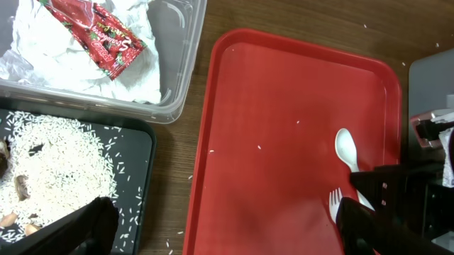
What's the z-distance of the red tray seen at [284, 81] from the camera (centimetres)?

33.4 cm

Distance, please: fingertips to the black tray seen at [135, 145]. I need it in centimetres.

22.2 cm

Looking at this frame, should the TCP go left to align with the spoon seen at [344, 144]? True or false?

False

Identify whether the red tray seen at [284, 81] is left or right of the gripper in the image.

Right

In the direction the gripper is pointing, how far off is the spoon seen at [344, 144] (centimetres)?

21.5 cm

